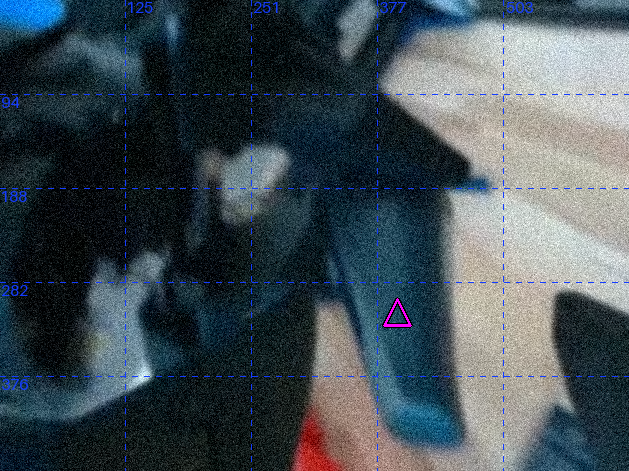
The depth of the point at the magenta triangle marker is 13cm.
